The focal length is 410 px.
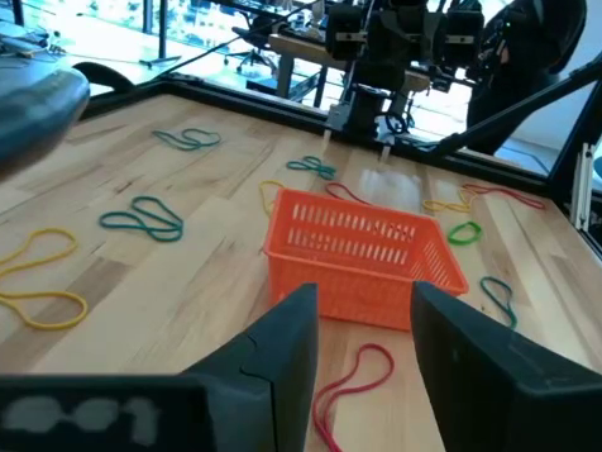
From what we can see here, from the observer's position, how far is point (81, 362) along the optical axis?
0.251m

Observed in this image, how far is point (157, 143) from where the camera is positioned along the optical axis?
55.7cm

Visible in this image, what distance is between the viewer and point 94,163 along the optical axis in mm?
474

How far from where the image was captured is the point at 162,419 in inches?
1.42

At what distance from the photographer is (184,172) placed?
1.632 feet

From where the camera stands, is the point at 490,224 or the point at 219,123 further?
the point at 219,123

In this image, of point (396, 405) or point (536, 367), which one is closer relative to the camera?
point (536, 367)

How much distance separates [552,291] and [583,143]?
1.190ft

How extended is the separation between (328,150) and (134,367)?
1.628ft

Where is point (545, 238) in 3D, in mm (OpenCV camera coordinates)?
(343, 18, 546)

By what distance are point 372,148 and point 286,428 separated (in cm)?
69.5

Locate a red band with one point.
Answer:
(348, 385)

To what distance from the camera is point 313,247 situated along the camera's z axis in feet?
1.296

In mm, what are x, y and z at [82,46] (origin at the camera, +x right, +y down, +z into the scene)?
(-2267, -1877, 4445)

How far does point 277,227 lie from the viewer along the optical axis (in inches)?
13.38

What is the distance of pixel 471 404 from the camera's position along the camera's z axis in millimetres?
70

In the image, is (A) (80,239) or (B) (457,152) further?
(B) (457,152)

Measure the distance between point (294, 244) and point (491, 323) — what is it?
31.8 centimetres
